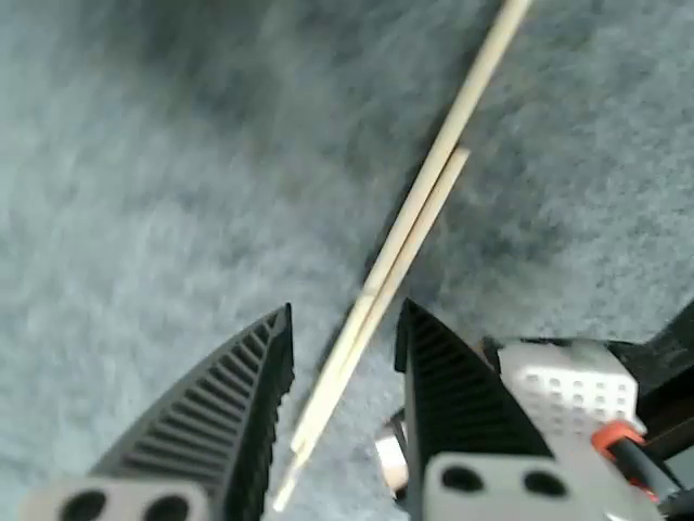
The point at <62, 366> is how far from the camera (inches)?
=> It's roughly 7.3 inches from the lens.
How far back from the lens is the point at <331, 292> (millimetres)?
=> It's 179 millimetres away.
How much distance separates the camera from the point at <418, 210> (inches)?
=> It's roughly 6.3 inches from the lens.
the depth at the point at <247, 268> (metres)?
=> 0.170 metres from the camera.
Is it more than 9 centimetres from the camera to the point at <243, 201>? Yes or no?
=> yes
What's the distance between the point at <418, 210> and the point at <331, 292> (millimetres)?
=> Approximately 44 millimetres.
